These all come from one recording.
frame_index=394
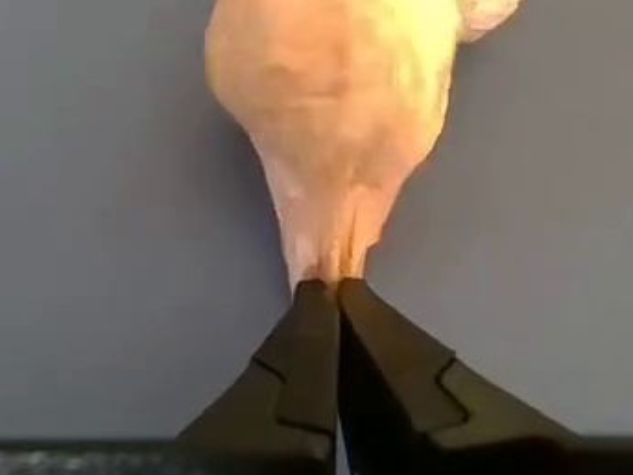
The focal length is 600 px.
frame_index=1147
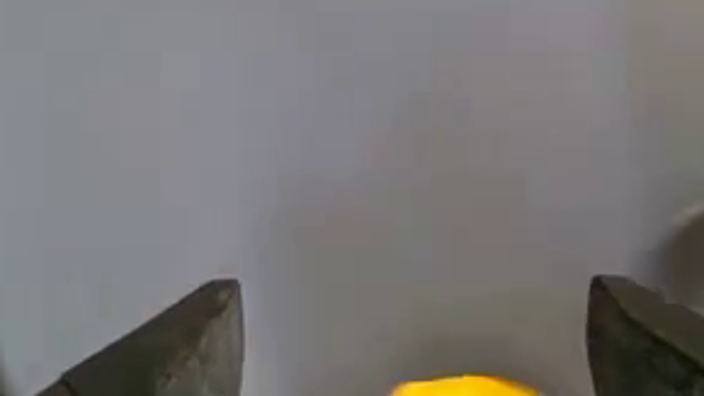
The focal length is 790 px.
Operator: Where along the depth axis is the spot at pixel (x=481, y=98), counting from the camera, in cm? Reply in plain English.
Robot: Maybe 23.6 centimeters.
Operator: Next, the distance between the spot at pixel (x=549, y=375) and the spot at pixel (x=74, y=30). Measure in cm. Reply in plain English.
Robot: It comes to 20.2 centimeters.
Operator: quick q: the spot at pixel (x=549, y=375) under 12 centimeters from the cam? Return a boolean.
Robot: false
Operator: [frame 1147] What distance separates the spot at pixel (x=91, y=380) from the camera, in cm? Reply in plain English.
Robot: That's 7.3 centimeters.
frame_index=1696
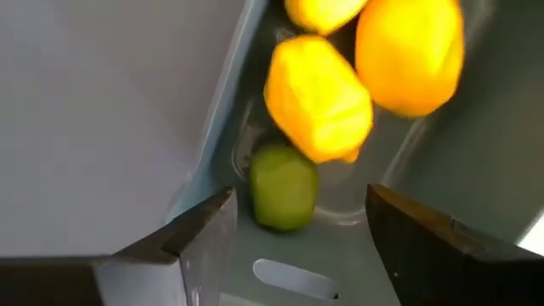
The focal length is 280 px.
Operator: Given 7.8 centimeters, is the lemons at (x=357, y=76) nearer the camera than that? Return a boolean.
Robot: false
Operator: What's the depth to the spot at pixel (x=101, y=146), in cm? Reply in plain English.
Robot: Roughly 18.9 centimeters.
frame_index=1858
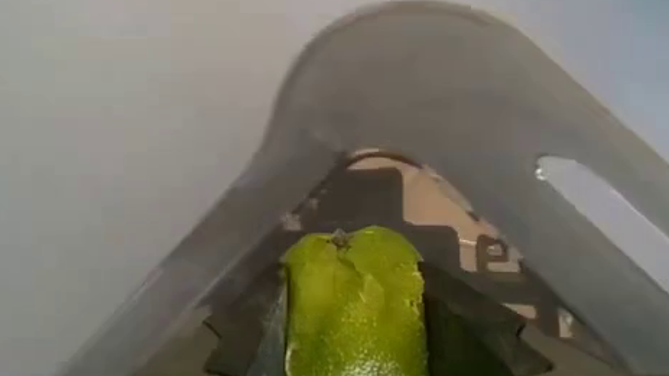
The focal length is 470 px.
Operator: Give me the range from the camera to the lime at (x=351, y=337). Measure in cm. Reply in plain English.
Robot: Roughly 9.2 centimeters from the viewpoint.
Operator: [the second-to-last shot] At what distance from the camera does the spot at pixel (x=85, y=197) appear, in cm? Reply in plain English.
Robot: The camera is 20.0 centimeters from the spot at pixel (x=85, y=197).
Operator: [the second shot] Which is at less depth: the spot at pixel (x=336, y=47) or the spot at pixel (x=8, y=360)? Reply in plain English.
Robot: Going with the spot at pixel (x=336, y=47).
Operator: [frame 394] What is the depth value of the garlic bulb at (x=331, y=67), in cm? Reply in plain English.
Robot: Approximately 10.0 centimeters.
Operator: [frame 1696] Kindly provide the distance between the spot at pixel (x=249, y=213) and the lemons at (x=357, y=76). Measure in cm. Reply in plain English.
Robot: Around 10.2 centimeters, point to point.
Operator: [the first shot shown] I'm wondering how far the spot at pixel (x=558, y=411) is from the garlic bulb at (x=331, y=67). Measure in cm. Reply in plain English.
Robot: Estimated: 7.6 centimeters.
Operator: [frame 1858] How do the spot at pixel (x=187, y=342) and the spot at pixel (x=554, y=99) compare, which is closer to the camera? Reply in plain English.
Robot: The spot at pixel (x=187, y=342) is closest.
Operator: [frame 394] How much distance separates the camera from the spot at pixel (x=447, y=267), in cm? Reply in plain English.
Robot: Maybe 12.4 centimeters.
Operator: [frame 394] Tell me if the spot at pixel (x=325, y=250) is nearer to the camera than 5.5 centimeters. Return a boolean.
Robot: false
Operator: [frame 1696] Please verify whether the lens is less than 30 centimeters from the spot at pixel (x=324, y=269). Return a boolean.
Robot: true
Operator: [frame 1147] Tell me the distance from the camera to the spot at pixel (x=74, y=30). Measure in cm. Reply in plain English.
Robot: Roughly 28.6 centimeters.
